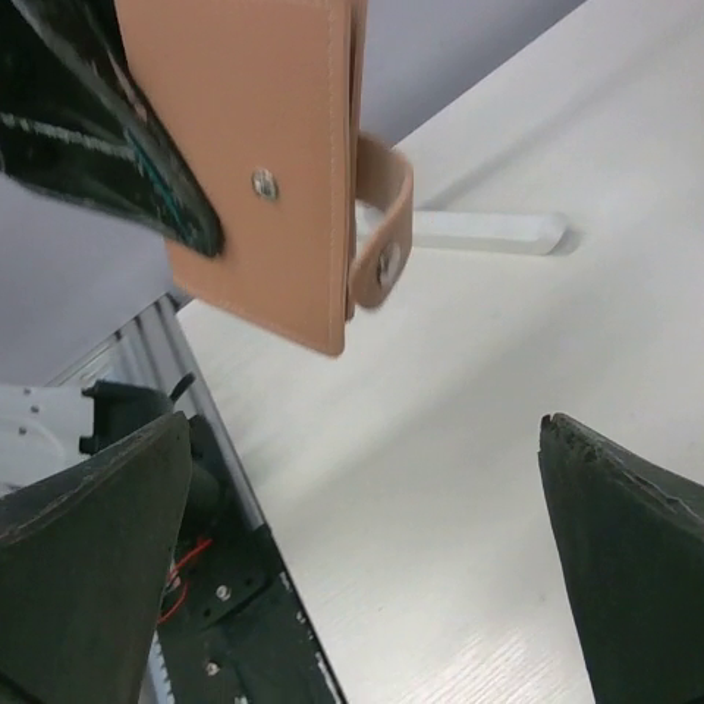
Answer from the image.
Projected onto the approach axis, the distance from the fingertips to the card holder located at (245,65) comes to 6.7 cm.
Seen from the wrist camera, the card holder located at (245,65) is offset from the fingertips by 2.8 cm left.
